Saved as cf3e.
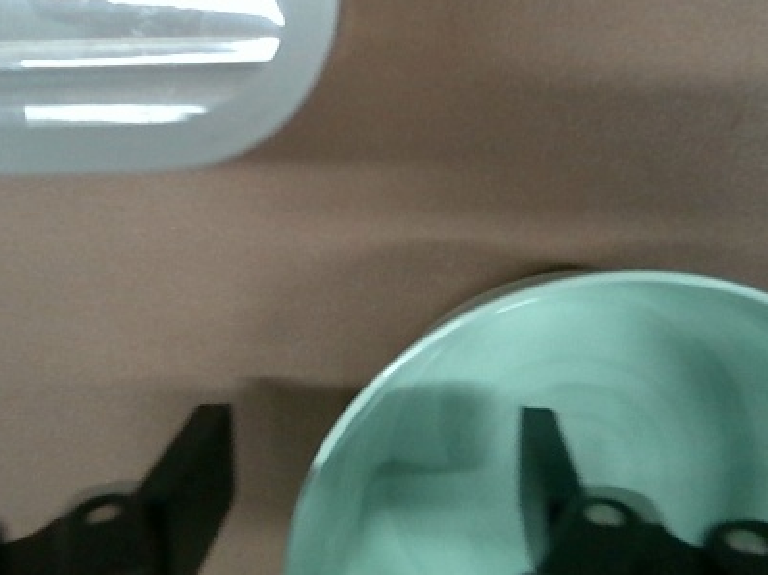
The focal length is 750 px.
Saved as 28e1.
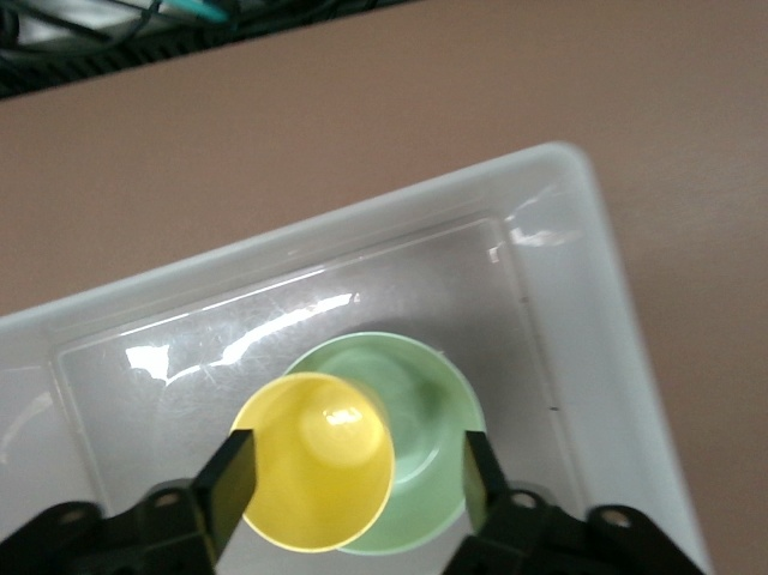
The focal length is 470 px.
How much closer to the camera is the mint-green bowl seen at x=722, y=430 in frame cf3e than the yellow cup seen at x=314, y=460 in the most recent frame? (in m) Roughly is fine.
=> 0.11
